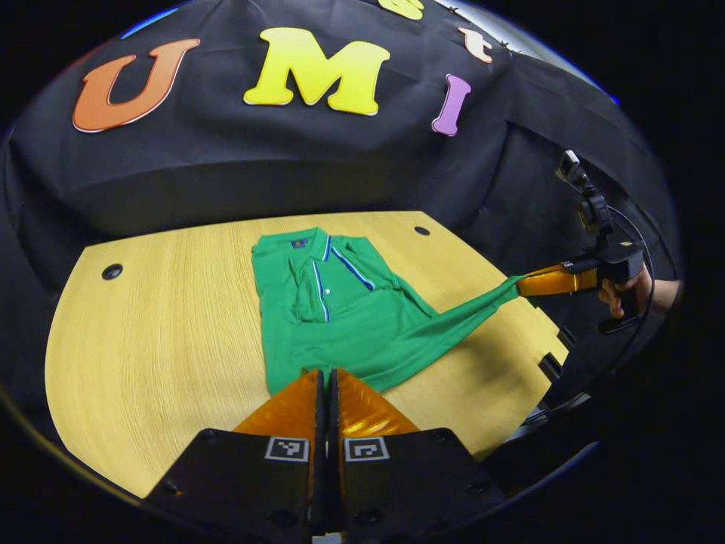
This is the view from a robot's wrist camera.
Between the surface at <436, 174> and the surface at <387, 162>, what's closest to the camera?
the surface at <387, 162>
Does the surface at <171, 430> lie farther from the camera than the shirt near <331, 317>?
nope
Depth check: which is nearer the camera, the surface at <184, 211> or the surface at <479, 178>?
the surface at <184, 211>
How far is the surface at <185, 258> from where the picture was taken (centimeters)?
around 40.1 cm
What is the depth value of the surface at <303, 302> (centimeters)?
around 37.1 cm
